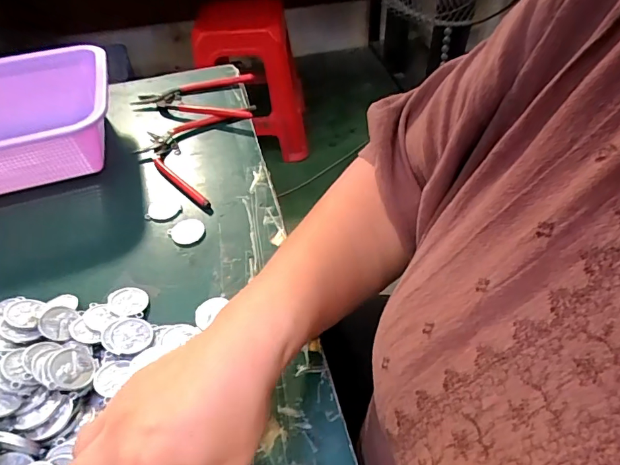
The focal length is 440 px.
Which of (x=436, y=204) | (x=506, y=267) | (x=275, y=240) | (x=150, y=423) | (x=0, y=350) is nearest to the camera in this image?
(x=506, y=267)

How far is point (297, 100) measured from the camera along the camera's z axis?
62.57 inches

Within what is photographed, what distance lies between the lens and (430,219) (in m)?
0.268

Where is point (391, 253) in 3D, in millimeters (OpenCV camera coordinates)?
(57, 15, 310)

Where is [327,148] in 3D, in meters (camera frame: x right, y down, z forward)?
(0.072, -0.334, 1.770)

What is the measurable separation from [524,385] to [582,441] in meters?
0.025

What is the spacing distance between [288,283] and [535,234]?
0.451ft

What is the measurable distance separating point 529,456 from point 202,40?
146.2cm

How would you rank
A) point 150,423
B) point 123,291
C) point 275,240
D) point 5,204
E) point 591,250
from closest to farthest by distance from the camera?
point 591,250 → point 150,423 → point 123,291 → point 275,240 → point 5,204

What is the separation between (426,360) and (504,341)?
0.128 feet

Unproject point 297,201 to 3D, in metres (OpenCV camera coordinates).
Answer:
(-0.042, -0.103, 1.478)

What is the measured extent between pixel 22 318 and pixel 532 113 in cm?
34.7

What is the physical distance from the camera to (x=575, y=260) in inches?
6.64

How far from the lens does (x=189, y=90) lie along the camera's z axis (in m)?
0.578

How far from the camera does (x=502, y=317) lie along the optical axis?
18.6 cm

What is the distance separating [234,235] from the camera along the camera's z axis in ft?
1.324

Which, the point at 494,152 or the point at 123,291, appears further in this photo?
the point at 123,291

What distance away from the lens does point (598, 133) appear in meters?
0.172

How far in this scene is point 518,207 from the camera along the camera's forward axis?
19.2cm

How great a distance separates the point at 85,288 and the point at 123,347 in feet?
0.270

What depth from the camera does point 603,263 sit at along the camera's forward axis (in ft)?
0.527

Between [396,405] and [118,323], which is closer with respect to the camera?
[396,405]

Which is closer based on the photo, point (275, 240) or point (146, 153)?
point (275, 240)
